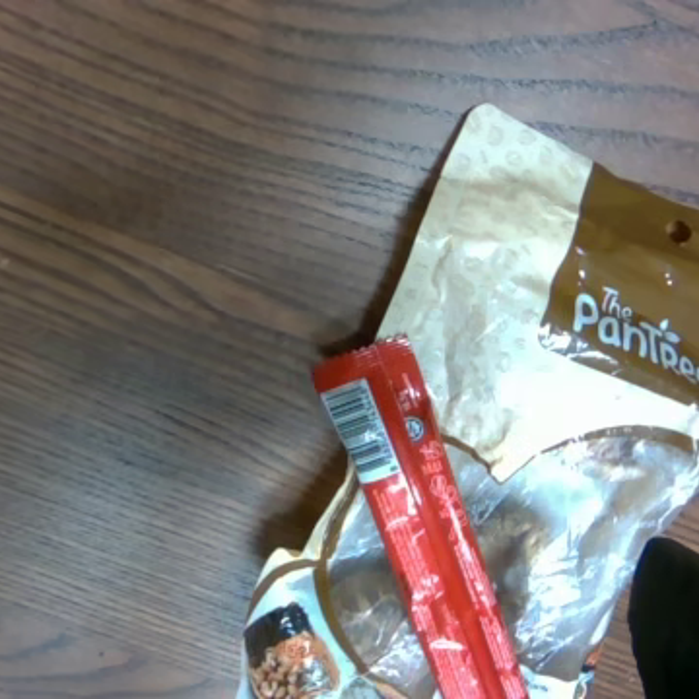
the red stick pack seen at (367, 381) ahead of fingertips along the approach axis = 11 cm
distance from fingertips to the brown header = 16 cm
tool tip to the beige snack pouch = 15 cm
